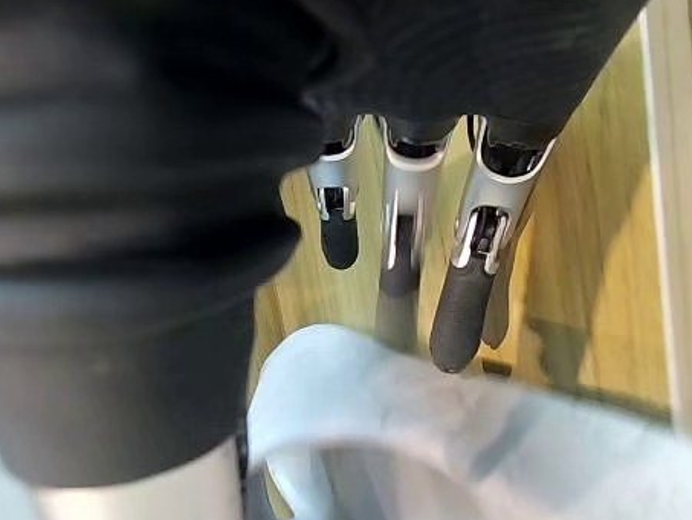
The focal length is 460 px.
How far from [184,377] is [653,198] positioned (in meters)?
0.096

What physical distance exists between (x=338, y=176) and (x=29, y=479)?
9.8cm

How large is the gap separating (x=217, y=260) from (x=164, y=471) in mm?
27

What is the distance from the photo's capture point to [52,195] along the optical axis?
0.138ft

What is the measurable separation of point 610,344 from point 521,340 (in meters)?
0.026

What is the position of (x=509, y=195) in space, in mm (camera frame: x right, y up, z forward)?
(39, 15, 108)

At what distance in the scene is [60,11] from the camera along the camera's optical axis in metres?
0.036

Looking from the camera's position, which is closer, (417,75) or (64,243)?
(64,243)

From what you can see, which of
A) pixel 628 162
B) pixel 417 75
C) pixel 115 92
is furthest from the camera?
pixel 628 162

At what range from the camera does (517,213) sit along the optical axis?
11.2cm

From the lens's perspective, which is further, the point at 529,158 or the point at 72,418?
the point at 529,158

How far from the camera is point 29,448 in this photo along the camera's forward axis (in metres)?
0.050

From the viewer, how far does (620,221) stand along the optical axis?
0.324 feet

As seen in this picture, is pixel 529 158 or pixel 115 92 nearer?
pixel 115 92

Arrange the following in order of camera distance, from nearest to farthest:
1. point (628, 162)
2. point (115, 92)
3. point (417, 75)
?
1. point (115, 92)
2. point (417, 75)
3. point (628, 162)

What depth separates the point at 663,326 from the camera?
0.317ft

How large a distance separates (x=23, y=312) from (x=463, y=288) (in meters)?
0.103

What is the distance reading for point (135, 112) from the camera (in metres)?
0.041

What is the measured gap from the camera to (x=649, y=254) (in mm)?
95

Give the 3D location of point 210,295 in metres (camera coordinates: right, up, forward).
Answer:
(-0.014, -0.004, 0.049)

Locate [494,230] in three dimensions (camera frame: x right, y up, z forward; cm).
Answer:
(3.8, 0.8, 11.6)

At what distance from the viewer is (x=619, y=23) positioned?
0.204 feet
